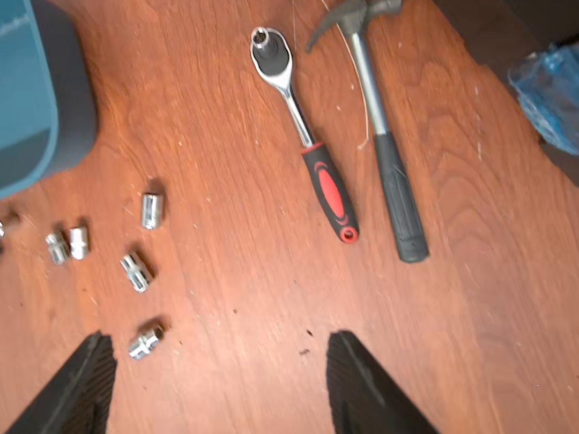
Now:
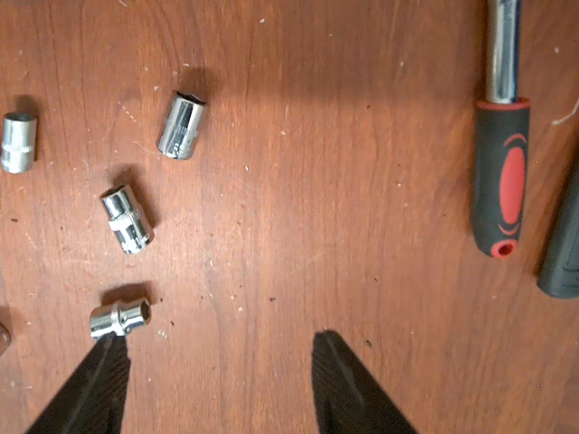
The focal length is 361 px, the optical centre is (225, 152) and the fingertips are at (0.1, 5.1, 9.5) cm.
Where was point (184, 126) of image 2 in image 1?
[150, 209]
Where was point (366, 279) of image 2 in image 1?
[289, 282]
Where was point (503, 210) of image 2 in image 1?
[333, 209]
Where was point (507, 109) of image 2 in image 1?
[308, 150]
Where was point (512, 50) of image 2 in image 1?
[300, 118]
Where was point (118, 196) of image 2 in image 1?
[125, 258]
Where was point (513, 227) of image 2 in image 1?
[344, 219]
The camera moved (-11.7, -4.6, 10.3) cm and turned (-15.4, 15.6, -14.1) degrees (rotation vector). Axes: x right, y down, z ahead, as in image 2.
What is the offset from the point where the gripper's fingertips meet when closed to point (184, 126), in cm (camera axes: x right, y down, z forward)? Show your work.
In image 1: (150, 209)
Lens distortion: small
With the camera's turn undone = (150, 209) rotated by (15.4, -15.6, 14.1) degrees = (38, 77)
Shift in x = 38 - 184 = -146 px
Pixels from centre = 38 - 225 = -187 px
Depth = (focal length * move right - pixels from centre * move ahead) / shift = (361 * (-11.7) - (-187) * 10.3) / (-146) = (-4223.7 - (-1926.1)) / (-146) = -2297.6 / (-146) = 15.7 cm
Right of the camera = (x - centre x) * depth / focal length = (184 - 225) * 15.7 / 361 = -1.8 cm
Down from the camera = (y - centre y) * depth / focal length = (126 - 152) * 15.7 / 361 = -1.1 cm
Offset = (right, down, depth) - fingertips = (-1.8, -1.1, 15.7) - (0.1, 5.1, 9.5) = (-1.9, -6.2, 6.2) cm
Would the fingertips close on that exact spot? no
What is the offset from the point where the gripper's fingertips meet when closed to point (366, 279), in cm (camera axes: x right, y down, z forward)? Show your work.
In image 1: (289, 282)
Lens distortion: small
With the camera's turn undone = (289, 282) rotated by (15.4, -15.6, 14.1) degrees = (169, 179)
Shift in x = 169 - 366 = -197 px
Pixels from centre = 169 - 225 = -56 px
Depth = (focal length * move right - pixels from centre * move ahead) / shift = (361 * (-11.7) - (-56) * 10.3) / (-197) = (-4223.7 - (-576.8)) / (-197) = -3646.9 / (-197) = 18.5 cm
Right of the camera ≈ 7.3 cm
Down from the camera ≈ 6.1 cm
Offset = (right, down, depth) - fingertips = (7.3, 6.1, 18.5) - (0.1, 5.1, 9.5) = (7.2, 1.0, 9.0) cm
Would the fingertips close on that exact spot? no
